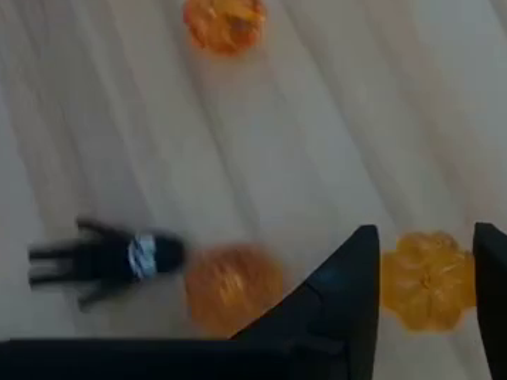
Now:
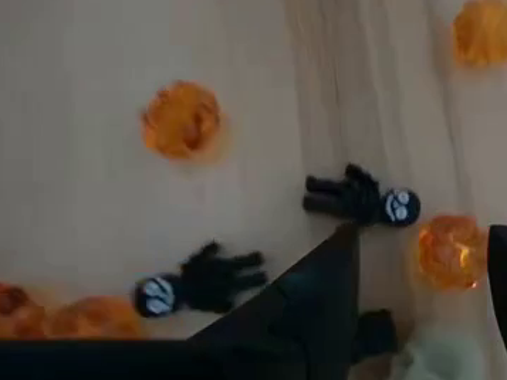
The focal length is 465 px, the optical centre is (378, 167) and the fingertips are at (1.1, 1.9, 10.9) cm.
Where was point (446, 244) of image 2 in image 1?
[215, 282]
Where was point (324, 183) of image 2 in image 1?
[49, 249]
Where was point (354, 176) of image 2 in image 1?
[92, 229]
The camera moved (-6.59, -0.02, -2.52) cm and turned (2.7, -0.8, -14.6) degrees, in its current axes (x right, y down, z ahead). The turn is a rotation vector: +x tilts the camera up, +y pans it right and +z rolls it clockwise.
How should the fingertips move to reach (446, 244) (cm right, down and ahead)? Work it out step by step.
Match in image 1: (215, 282)
Lens distortion: small
Corrected for the turn = (215, 282) rotated by (-2.7, 0.8, 14.6) degrees = (194, 260)
Shift in x = 194 − 446 = -252 px
Pixels from centre = 194 − 378 = -184 px
Depth = (focal length × move right − pixels from centre × move ahead) ÷ shift = (465 × (-6.59) − (-184) × (-2.52)) ÷ (-252) = (-3064.35 − 463.68) ÷ (-252) = -3528.03 ÷ (-252) = 14.0 cm
Right of the camera = (x − centre x) × depth ÷ focal length = (446 − 378) × 14.0 ÷ 465 = 2.0 cm
Down from the camera = (y − centre y) × depth ÷ focal length = (244 − 167) × 14.0 ÷ 465 = 2.3 cm
From the fingertips = (right, down, depth) − fingertips = (2.0, 2.3, 14.0) − (1.1, 1.9, 10.9) = (0.9, 0.4, 3.1) cm
Would the fingertips close on that exact spot? no
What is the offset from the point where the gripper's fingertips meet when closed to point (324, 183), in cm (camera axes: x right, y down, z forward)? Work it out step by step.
Match in image 1: (49, 249)
Lens distortion: small
Corrected for the turn = (49, 249) rotated by (-2.7, 0.8, 14.6) degrees = (44, 186)
Shift in x = 44 − 324 = -280 px
Pixels from centre = 44 − 378 = -334 px
Depth = (focal length × move right − pixels from centre × move ahead) ÷ shift = (465 × (-6.59) − (-334) × (-2.52)) ÷ (-280) = (-3064.35 − 841.68) ÷ (-280) = -3906.03 ÷ (-280) = 14.0 cm
Right of the camera = (x − centre x) × depth ÷ focal length = (324 − 378) × 14.0 ÷ 465 = -1.6 cm
Down from the camera = (y − centre y) × depth ÷ focal length = (183 − 167) × 14.0 ÷ 465 = 0.5 cm
From the fingertips = (right, down, depth) − fingertips = (-1.6, 0.5, 14.0) − (1.1, 1.9, 10.9) = (-2.7, -1.4, 3.1) cm
Would the fingertips close on that exact spot? no
